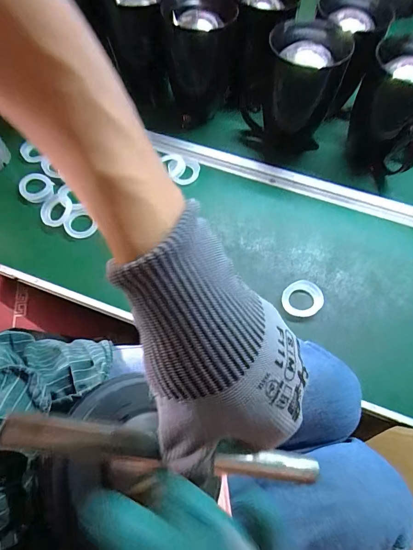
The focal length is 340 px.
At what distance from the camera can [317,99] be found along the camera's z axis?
574mm

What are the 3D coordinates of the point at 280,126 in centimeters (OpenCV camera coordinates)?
(13.9, -27.9, 64.0)

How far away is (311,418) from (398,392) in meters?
0.242

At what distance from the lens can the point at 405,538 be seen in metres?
0.276

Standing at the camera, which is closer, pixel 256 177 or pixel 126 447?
pixel 126 447

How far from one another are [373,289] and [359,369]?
131 mm

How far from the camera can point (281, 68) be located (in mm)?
559

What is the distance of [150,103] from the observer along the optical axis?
693mm

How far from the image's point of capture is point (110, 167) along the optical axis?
0.140 meters

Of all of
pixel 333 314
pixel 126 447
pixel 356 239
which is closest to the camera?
pixel 126 447

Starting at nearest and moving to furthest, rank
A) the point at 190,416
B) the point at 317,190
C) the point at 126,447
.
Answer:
the point at 190,416
the point at 126,447
the point at 317,190

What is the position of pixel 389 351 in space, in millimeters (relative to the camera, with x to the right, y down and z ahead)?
(268, 113, 503)

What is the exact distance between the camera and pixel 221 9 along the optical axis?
2.067 feet

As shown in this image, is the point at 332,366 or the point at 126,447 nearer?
the point at 126,447

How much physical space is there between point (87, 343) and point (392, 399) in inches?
16.88

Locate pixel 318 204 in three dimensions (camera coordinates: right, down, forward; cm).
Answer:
(20.4, -12.9, 62.6)

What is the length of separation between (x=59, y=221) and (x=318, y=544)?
1.783ft

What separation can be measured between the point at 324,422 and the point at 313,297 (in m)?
0.228

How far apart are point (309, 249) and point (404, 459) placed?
31.6 cm

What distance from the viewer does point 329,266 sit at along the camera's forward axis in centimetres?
55.8

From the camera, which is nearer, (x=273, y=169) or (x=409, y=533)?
(x=409, y=533)

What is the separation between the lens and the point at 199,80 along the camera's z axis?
2.132 ft

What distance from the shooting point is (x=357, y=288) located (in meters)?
0.542
